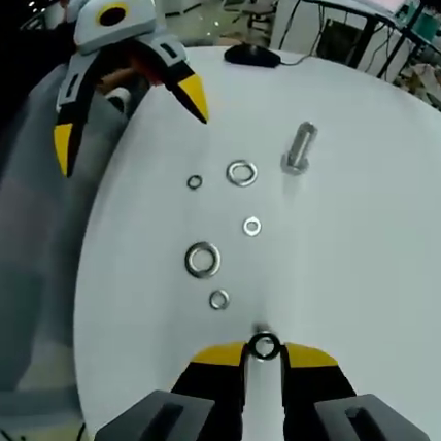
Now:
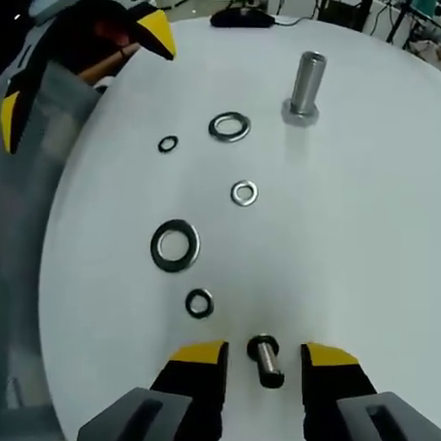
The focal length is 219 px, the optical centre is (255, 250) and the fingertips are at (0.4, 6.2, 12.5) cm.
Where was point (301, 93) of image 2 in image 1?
[296, 152]
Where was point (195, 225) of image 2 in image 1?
[216, 246]
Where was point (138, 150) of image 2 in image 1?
[168, 184]
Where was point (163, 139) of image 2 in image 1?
[190, 177]
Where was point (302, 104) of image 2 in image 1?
[296, 160]
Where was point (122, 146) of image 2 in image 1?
[154, 177]
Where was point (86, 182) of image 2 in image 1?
[122, 203]
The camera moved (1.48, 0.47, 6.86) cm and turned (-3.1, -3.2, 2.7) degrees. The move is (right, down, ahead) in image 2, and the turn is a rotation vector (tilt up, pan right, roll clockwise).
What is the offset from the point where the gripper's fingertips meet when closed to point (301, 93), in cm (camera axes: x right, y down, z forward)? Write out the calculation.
Same point in image 1: (296, 152)
Lens distortion: too large to triangulate
Estimated depth ≈ 13.7 cm
Right of the camera ≈ 3.6 cm
Down from the camera ≈ -12.3 cm
From the fingertips = (right, down, depth) − fingertips = (3.6, -12.3, 13.7) − (0.4, 6.2, 12.5) = (3.2, -18.5, 1.2) cm
Between the fingers? no
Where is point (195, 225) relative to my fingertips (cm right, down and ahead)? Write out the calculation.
Same point in image 1: (216, 246)
Lens distortion: small
Without the rotation = (216, 246) rotated by (3.1, 3.2, -2.7) degrees = (228, 236)
Parallax in x = 228 − 195 = 33 px
Pixels from centre = 228 − 255 = -27 px
Depth = (focal length × move right − pixels from centre × move ahead) / parallax = (219 × 1.48 − (-27) × 6.86) / 33 = (324.12 − (-185.22)) / 33 = 509.34 / 33 = 15.4 cm
Right of the camera = (x − centre x) × depth / focal length = (195 − 255) × 15.4 / 219 = -4.2 cm
Down from the camera = (y − centre y) × depth / focal length = (225 − 250) × 15.4 / 219 = -1.8 cm
From the fingertips = (right, down, depth) − fingertips = (-4.2, -1.8, 15.4) − (0.4, 6.2, 12.5) = (-4.6, -8.0, 2.9) cm
Between the fingers? no
